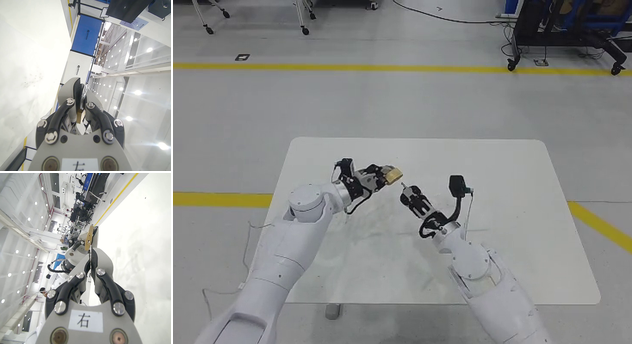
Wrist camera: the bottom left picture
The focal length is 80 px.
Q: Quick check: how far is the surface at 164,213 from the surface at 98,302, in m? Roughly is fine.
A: 0.46 m
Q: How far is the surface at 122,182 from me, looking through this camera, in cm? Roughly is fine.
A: 172 cm
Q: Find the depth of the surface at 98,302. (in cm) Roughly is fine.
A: 44 cm
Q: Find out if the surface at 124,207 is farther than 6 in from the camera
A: yes
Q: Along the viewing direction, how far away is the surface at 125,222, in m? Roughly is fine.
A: 0.33 m
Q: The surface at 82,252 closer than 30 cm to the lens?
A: yes
